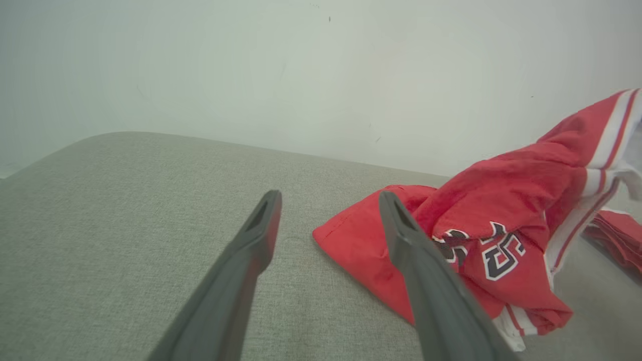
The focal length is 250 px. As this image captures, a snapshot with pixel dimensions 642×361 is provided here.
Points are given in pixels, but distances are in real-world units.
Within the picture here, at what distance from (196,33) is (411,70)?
0.48m

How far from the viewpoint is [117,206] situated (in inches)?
9.84

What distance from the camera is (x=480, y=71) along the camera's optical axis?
575 mm

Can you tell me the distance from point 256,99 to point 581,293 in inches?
25.54

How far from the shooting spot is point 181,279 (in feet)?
0.65

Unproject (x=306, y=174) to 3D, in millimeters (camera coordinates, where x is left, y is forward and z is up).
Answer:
(23, 380, 26)

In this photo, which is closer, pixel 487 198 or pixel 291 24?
pixel 487 198

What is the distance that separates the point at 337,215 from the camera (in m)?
0.26

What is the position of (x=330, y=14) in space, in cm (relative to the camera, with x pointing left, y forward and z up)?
(-2.0, 49.9, 37.1)

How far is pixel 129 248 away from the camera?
21.0 cm

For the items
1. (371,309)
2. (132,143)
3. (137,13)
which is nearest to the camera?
(371,309)

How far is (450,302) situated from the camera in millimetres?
62

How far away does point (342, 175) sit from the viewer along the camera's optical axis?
40.2 centimetres

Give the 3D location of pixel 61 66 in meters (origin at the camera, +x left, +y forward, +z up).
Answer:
(0.577, 0.502, 0.277)

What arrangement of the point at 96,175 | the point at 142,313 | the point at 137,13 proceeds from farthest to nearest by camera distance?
the point at 137,13 → the point at 96,175 → the point at 142,313

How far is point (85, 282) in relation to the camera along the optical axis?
0.585 feet

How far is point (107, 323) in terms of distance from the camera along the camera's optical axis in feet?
0.53

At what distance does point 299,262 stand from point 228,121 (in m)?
0.48

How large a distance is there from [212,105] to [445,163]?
64.0cm

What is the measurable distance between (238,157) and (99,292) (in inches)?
10.05

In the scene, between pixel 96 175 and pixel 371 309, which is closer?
pixel 371 309

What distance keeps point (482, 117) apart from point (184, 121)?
0.76 metres

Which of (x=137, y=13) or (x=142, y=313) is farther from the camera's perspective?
(x=137, y=13)
